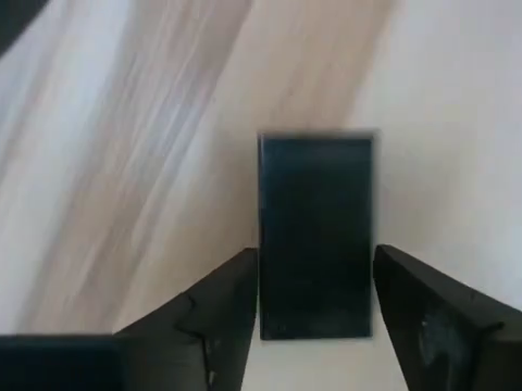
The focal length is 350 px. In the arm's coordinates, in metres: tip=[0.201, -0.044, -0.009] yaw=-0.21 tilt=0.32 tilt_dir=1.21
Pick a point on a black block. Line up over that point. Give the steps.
Black block: at (317, 234)
Where the gripper would land: (320, 260)
Offset right in the image ≈ -0.002 m
Offset up in the image ≈ 0.009 m
Image right, in the arm's axes = (cos(yaw), sin(yaw)) = (cos(-0.21), sin(-0.21)) = (0.978, -0.208)
Image up, in the arm's axes = (-sin(yaw), cos(yaw)) = (0.208, 0.978)
Move = offset right * image right + offset up * image up = -0.002 * (0.978, -0.208) + 0.009 * (0.208, 0.978) = (0.000, 0.009) m
Target = tip + move = (0.201, -0.044) + (0.000, 0.009) = (0.201, -0.035) m
Distance to move = sqrt(0.000^2 + 0.009^2) = 0.009 m
Lined up already (within 0.02 m)? 0.009 < 0.02, so yes
